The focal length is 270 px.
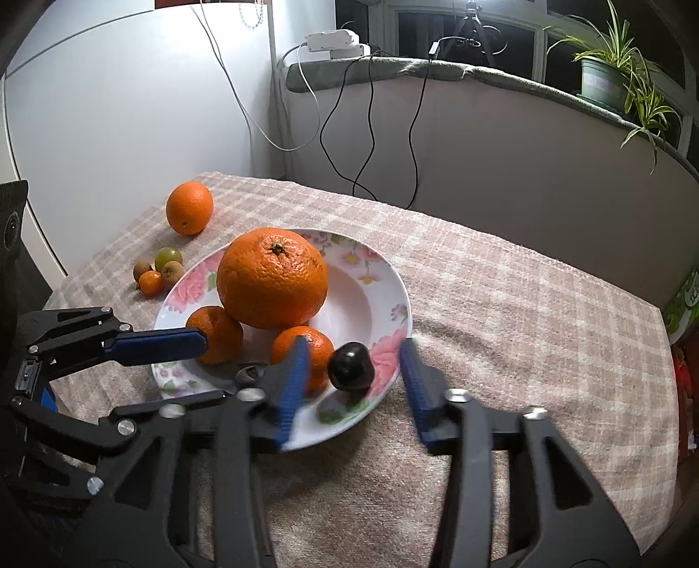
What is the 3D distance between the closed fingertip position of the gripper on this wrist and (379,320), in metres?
0.043

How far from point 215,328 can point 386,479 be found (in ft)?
0.428

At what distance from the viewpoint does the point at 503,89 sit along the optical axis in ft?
1.108

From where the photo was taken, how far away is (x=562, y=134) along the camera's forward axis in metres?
0.325

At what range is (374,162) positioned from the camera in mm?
562

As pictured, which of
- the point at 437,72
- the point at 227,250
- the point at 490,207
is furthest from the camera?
the point at 490,207

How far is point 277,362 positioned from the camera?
0.446ft

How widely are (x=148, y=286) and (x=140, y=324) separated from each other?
4.2 cm

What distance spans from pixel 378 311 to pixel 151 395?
0.177 meters

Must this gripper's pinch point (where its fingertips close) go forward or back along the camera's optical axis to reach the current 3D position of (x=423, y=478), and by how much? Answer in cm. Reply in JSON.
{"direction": "back", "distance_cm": 1.9}

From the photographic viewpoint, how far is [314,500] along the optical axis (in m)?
0.103

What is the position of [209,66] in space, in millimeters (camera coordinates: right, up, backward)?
(-295, 435, -370)

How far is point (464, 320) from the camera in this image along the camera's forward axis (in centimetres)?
19.0

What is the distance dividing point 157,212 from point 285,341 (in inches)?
15.27

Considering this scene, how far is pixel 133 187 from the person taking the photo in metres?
0.353

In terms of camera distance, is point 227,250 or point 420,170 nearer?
point 227,250

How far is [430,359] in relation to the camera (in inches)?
6.60

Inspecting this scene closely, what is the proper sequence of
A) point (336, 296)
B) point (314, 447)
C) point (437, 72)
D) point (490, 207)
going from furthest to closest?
point (490, 207)
point (437, 72)
point (336, 296)
point (314, 447)

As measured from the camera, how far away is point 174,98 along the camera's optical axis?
34.6cm

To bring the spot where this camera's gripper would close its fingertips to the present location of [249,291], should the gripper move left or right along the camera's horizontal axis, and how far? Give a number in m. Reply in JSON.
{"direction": "left", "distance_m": 0.057}

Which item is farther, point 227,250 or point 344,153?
point 344,153

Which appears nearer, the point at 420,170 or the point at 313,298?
the point at 313,298

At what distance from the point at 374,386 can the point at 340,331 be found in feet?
0.188

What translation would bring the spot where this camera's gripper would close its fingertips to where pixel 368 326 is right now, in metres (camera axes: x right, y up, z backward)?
(0.010, 0.005, -0.041)

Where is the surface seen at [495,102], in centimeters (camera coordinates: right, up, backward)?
(26.3, 31.7, -36.2)

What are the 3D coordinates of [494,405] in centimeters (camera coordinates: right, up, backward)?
(9.0, -8.2, -13.8)

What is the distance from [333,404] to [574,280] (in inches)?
10.61
